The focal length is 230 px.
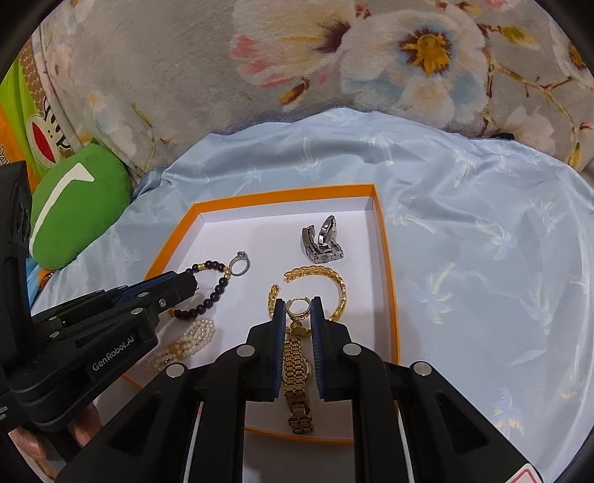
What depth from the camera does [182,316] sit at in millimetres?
173

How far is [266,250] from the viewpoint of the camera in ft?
0.703

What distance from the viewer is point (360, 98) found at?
0.261m

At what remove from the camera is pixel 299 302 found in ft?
0.547

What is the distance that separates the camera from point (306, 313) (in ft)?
0.518

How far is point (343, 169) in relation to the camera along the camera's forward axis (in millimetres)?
236

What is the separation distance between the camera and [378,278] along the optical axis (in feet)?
0.535

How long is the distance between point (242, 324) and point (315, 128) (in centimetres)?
22.6

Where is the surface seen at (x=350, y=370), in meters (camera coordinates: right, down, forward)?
(0.018, 0.042, 0.070)

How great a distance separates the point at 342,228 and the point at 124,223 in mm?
356

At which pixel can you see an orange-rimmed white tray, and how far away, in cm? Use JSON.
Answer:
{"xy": [386, 260], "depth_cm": 14.8}

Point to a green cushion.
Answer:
(74, 204)

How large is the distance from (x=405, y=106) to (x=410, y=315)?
275 mm

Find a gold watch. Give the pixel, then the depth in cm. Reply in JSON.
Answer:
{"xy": [297, 383], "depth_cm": 12.1}

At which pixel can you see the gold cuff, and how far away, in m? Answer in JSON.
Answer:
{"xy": [316, 282], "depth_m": 0.177}

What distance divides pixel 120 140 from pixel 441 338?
612mm

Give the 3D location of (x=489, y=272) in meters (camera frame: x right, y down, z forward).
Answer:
(0.157, 0.019, 0.140)

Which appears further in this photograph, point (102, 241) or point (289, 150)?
point (102, 241)

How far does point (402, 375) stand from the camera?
6.7cm

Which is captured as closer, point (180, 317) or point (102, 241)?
point (180, 317)

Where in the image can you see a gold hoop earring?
(297,310)

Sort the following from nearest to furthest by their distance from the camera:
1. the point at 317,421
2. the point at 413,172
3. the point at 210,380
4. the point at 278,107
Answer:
the point at 210,380 < the point at 317,421 < the point at 413,172 < the point at 278,107
